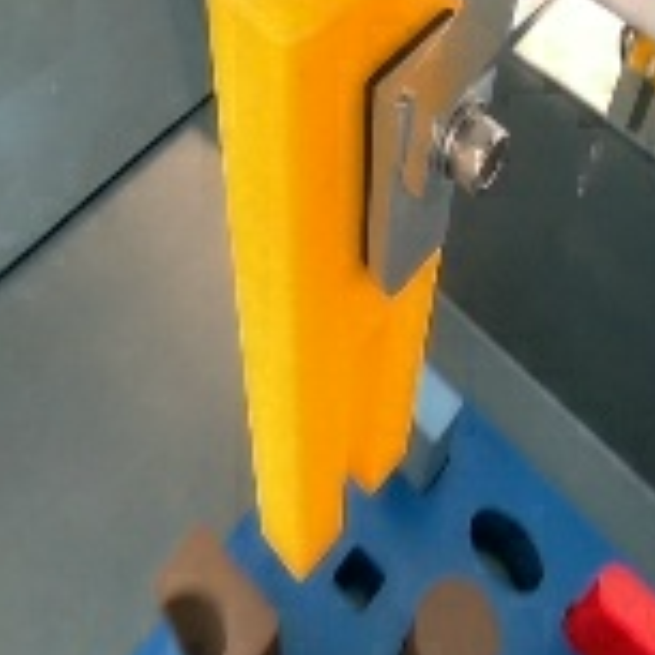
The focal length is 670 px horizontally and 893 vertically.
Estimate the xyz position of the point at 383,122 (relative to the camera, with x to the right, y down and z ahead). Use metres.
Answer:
(0.010, -0.029, 0.125)

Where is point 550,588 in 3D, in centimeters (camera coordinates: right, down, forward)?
(12.5, 11.0, 37.4)

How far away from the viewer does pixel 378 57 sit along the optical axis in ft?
0.406

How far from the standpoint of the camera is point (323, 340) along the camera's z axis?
0.520ft

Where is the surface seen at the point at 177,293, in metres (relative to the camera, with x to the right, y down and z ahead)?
(-0.116, -0.020, 0.516)

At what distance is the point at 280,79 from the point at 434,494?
31.1 centimetres

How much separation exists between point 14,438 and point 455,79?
0.426 metres

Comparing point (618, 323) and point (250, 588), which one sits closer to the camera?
point (250, 588)

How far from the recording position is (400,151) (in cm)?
12.8

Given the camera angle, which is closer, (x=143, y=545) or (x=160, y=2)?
(x=143, y=545)

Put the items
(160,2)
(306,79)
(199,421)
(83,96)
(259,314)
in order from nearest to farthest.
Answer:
(306,79) → (259,314) → (199,421) → (83,96) → (160,2)

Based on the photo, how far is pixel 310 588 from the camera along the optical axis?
37.0 centimetres

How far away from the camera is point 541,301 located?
1.526ft

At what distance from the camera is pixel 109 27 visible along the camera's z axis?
56.1 centimetres

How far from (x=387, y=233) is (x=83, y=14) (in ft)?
1.624

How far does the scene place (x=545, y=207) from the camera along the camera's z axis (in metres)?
0.438

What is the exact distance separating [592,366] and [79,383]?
36.1 centimetres

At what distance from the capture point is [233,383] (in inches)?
18.98

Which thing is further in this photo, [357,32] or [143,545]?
[143,545]

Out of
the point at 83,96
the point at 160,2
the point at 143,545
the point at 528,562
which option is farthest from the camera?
the point at 160,2

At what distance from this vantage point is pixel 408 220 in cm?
14.2

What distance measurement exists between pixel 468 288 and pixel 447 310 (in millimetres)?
22

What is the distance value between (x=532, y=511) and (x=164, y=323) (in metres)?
0.280
